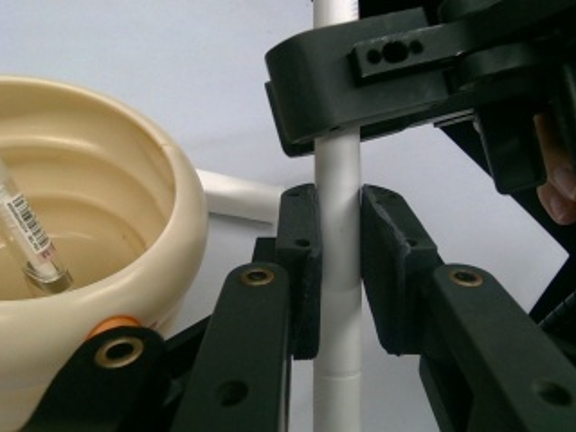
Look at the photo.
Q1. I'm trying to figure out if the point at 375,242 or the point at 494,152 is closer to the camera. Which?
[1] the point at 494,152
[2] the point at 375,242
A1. [2]

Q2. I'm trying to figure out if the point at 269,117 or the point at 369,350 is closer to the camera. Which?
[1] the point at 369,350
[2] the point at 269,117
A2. [1]

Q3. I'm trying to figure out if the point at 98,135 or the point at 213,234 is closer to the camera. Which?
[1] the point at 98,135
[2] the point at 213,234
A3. [1]

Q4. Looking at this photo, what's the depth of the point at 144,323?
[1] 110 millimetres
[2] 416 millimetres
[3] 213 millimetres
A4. [1]

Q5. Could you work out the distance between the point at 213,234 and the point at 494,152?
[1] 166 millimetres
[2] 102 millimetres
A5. [1]

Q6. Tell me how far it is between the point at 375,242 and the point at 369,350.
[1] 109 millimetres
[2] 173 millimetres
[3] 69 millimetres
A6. [2]

